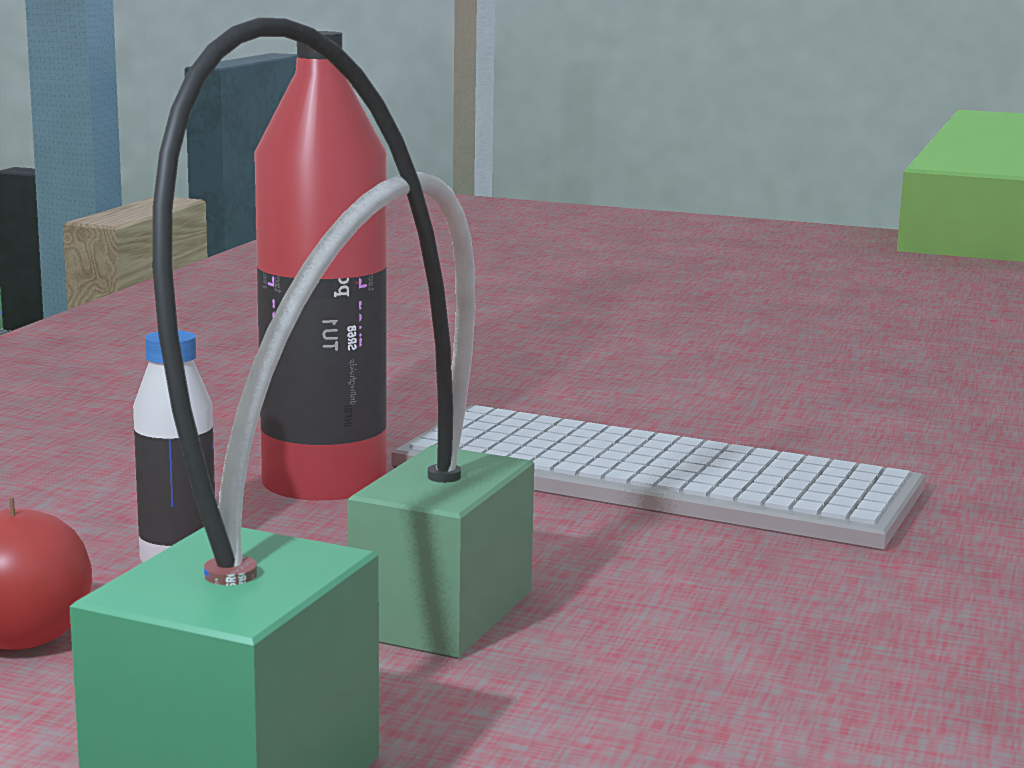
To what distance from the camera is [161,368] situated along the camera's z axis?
1.009 metres

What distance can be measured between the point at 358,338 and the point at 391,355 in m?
0.391

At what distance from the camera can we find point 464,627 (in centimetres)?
91.8

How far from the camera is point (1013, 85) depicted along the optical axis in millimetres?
3728

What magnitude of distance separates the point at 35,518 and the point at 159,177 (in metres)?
0.268

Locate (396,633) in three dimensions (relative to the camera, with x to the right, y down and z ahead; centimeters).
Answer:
(-6.4, 13.7, 92.8)

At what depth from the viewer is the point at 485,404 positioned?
4.538 feet

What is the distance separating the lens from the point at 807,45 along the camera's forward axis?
3.966 meters

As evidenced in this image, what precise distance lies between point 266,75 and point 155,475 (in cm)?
335.7

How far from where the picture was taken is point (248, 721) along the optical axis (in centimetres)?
69.4

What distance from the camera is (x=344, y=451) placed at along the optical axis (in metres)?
1.150

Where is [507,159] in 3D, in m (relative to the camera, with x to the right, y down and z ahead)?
(-0.012, -0.597, 4.492)

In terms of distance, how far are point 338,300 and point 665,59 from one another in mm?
3184

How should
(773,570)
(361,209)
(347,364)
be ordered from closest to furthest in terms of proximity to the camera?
1. (361,209)
2. (773,570)
3. (347,364)

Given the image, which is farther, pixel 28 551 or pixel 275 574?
pixel 28 551

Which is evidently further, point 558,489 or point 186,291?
point 186,291

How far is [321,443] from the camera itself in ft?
3.753
